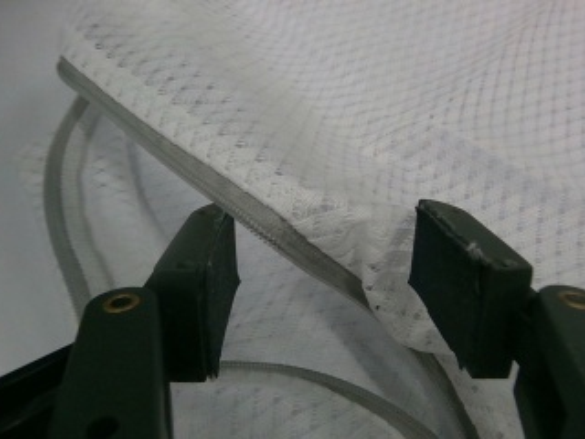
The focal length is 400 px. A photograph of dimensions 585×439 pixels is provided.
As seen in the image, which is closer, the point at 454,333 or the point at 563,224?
the point at 454,333

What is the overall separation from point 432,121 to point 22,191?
0.18 meters

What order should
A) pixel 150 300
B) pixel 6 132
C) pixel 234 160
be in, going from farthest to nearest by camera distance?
pixel 6 132 > pixel 234 160 > pixel 150 300

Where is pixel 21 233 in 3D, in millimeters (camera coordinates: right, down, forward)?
(-114, 6, 169)

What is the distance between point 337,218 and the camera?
0.09 metres

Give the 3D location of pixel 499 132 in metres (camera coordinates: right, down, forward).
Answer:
(0.085, -0.035, 0.159)

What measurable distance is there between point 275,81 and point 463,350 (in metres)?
0.14

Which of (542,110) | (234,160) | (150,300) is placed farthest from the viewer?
(542,110)

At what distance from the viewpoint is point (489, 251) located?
0.248 ft

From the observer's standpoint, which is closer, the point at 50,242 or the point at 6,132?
the point at 50,242

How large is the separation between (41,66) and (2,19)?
0.05 metres

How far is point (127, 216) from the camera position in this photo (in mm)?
166

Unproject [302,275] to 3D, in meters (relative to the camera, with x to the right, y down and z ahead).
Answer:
(0.004, 0.020, 0.146)

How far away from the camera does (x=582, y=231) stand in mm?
139

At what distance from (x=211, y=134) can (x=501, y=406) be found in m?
0.10

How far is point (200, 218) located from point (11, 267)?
0.12 metres

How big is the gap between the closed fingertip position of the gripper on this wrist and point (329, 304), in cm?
3.7

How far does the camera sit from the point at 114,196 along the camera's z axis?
6.74 inches

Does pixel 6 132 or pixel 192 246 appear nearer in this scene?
pixel 192 246

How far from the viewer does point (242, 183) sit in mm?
95

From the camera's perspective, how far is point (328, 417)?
0.415 feet

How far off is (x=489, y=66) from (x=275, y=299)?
13.8 cm

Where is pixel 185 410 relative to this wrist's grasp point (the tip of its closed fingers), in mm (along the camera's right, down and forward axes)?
(-48, 58, 22)

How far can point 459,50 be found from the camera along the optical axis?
0.18 metres

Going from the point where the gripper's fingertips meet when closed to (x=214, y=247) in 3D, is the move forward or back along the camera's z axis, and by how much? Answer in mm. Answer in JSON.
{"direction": "back", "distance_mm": 29}

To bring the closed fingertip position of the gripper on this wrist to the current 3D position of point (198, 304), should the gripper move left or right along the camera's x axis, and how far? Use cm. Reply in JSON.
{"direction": "left", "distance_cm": 2.9}

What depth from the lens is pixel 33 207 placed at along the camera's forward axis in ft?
0.57
